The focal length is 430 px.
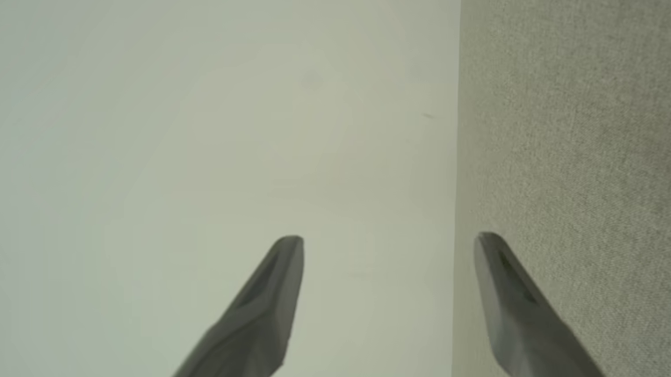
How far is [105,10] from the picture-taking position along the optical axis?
0.55 metres

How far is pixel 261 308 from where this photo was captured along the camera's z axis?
0.277 feet

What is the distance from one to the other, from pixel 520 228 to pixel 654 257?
0.11 metres

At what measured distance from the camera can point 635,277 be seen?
0.14 m

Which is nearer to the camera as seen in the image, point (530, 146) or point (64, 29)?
point (530, 146)

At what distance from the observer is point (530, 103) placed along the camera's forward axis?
22.6 cm

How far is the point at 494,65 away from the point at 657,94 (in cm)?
15.6

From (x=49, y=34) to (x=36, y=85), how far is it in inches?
2.37

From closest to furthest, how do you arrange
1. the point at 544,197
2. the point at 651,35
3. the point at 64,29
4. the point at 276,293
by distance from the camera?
1. the point at 276,293
2. the point at 651,35
3. the point at 544,197
4. the point at 64,29

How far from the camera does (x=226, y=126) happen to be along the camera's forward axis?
21.67 inches

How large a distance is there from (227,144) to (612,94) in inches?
18.31

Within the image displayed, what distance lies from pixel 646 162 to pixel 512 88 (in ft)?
0.41

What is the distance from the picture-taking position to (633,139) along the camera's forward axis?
5.64 inches

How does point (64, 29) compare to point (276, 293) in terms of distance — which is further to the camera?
point (64, 29)

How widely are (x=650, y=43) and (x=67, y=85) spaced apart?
0.60m

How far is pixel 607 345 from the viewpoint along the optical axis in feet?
0.54

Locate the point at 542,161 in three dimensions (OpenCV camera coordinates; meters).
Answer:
(0.108, -0.015, 0.213)

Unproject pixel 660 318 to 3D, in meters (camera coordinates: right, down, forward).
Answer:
(0.116, 0.046, 0.133)

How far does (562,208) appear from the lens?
194 millimetres

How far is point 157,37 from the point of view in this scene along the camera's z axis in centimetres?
55.0

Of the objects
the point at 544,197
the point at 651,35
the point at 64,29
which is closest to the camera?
the point at 651,35

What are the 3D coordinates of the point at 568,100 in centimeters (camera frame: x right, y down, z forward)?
(10.6, -4.1, 18.6)

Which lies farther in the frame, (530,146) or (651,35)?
(530,146)
